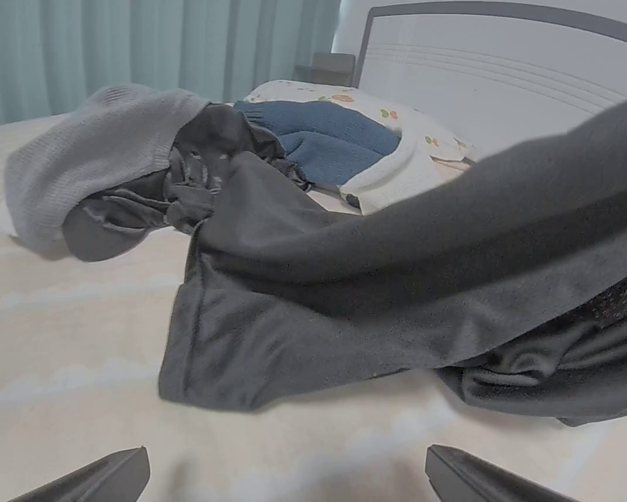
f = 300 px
Determine whether pixel (64, 101) or pixel (7, 295) is closer to the camera.

Pixel (7, 295) is closest.

Depth of pixel (169, 81) from the viewer? In centimetres, please.

Depth: 117.5cm.

which is nearer, pixel (340, 75) or pixel (206, 353)

It's pixel (206, 353).

distance camera pixel (132, 75)
In centimetres, please.

Pixel (132, 75) sits about 108.9cm away.

